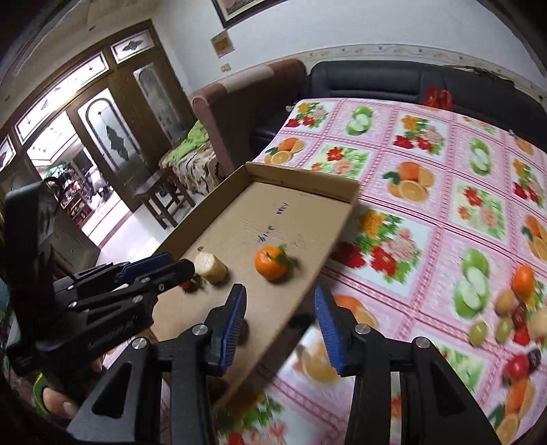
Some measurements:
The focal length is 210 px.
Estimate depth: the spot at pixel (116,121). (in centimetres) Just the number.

181.6

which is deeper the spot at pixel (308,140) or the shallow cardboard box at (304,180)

spot at pixel (308,140)

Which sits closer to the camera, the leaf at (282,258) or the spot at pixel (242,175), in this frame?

leaf at (282,258)

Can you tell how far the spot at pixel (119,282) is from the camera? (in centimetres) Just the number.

14.0

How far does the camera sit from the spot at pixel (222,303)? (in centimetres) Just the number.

22.4

